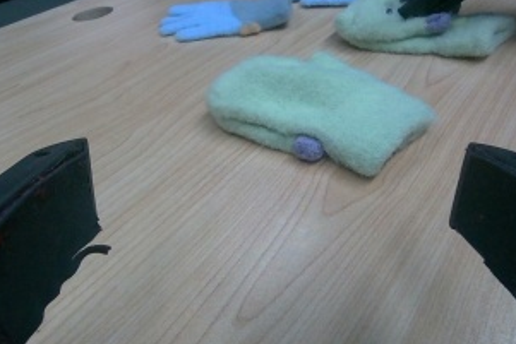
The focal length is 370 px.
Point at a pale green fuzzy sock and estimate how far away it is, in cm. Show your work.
Position in the image: (441, 35)
Edges: (342, 13), (511, 32)
Size in the image = √((511 − 342)² + (32 − 13)²) = 170 px
Real size ≈ 12.0 cm
Distance from the camera = focal length × real size ÷ size in the image = 370 × 12.0 ÷ 170 = 26.1 cm
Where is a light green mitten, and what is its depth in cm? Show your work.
Position in the image: (285, 101)
Edges: (223, 74), (410, 141)
Size in the image = √((410 − 223)² + (141 − 74)²) = 199 px
Real size ≈ 10.9 cm
Distance from the camera = focal length × real size ÷ size in the image = 370 × 10.9 ÷ 199 = 20.3 cm
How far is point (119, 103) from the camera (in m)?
0.266
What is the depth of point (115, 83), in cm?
29.3
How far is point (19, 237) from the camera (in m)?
0.066
